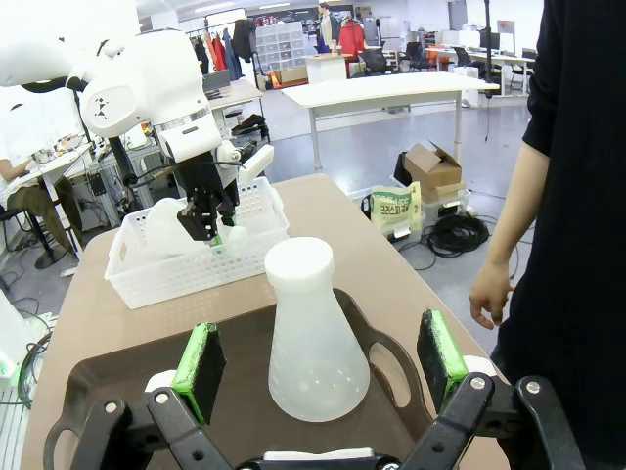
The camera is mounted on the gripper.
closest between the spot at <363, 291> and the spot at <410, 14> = spot at <363, 291>
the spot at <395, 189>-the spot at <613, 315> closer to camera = spot at <613, 315>
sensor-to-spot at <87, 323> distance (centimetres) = 48.0
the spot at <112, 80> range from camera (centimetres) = 35.4
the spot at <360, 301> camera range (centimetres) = 45.6
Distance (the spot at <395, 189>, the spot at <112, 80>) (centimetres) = 161.1
